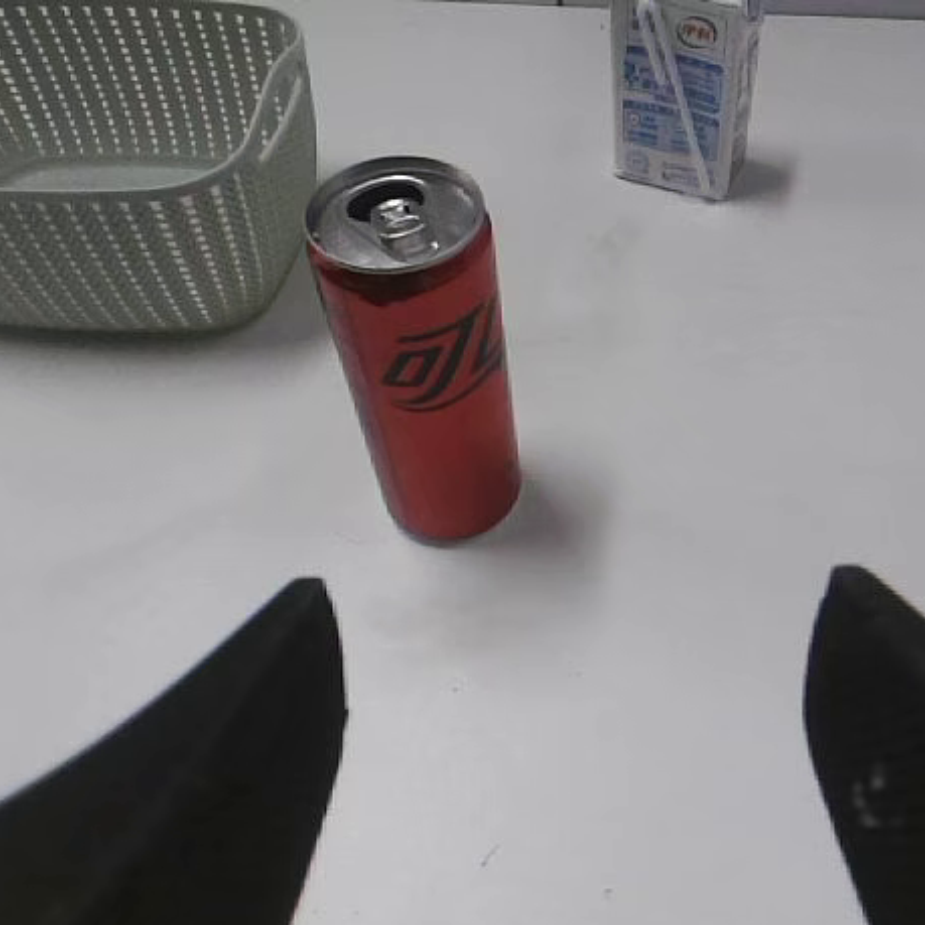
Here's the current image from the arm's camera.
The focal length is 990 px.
The horizontal and vertical correction to target the can located at (398, 226) is 4.9 centimeters to the left and 1.3 centimeters up.
Looking down the gripper's axis, the fingertips are behind the can located at (398, 226) by 18.9 centimeters.
